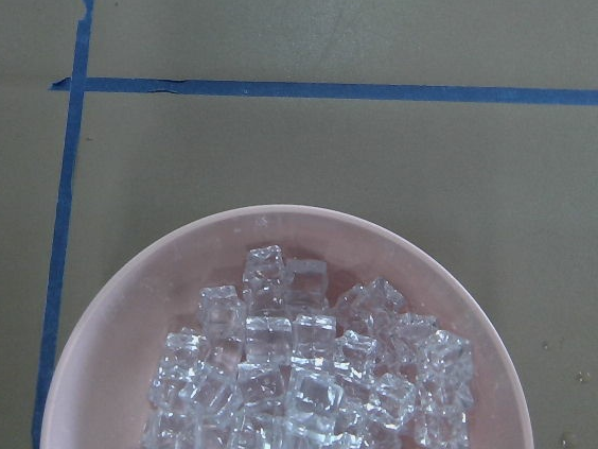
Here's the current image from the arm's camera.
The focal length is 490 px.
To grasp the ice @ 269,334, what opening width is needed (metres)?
0.023m wide.
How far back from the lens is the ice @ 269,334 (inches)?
10.2in or so.
